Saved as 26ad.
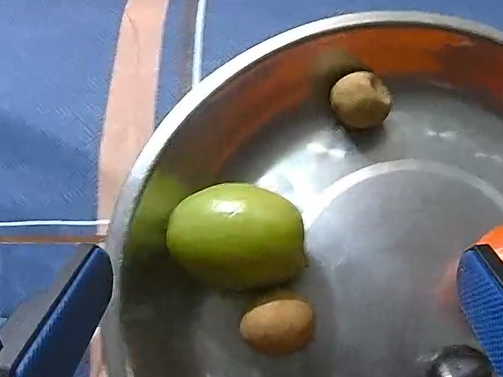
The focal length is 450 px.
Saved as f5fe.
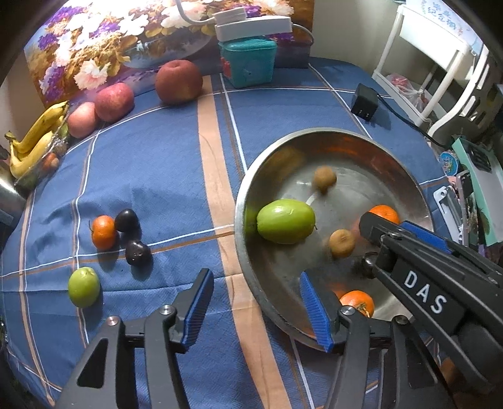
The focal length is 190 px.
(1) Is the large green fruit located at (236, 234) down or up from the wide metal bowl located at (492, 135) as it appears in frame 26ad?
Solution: Down
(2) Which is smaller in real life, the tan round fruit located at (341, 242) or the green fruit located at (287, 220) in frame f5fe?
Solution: The tan round fruit
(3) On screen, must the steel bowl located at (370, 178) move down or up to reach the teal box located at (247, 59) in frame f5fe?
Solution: Up
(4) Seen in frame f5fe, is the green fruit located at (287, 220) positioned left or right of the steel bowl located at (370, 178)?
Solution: Left
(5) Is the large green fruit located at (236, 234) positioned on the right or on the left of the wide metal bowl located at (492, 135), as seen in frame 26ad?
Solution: Left
